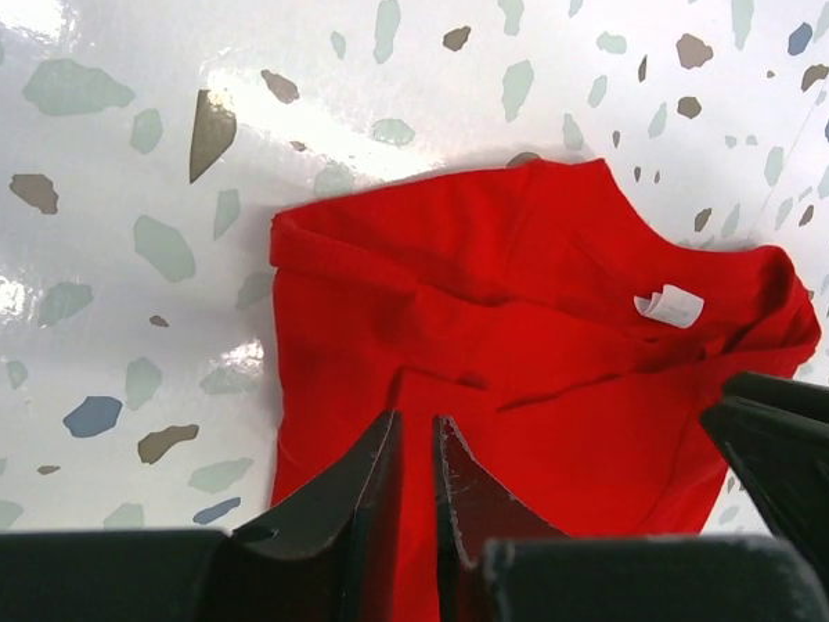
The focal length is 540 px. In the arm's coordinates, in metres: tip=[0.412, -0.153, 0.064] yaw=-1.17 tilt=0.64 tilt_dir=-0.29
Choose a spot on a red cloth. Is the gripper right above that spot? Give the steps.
Red cloth: at (467, 295)
Spot straight below the gripper: (371, 370)
Gap right in the picture ≈ 0.038 m
Gap up in the picture ≈ 0.020 m
Picture right, in the arm's axes = (cos(yaw), sin(yaw)) = (cos(-1.17), sin(-1.17)) = (0.390, -0.921)
Picture up, in the arm's axes = (-sin(yaw), cos(yaw)) = (0.921, 0.390)
Move = gap right × picture right + gap up × picture up = 0.038 × (0.390, -0.921) + 0.020 × (0.921, 0.390) = (0.033, -0.027) m
Target = tip + move = (0.412, -0.153) + (0.033, -0.027) = (0.445, -0.180) m
Length of the move = √(0.033² + (-0.027)²) = 0.043 m
Lined up (within 0.02 m)? 0.043 ≥ 0.02, so no
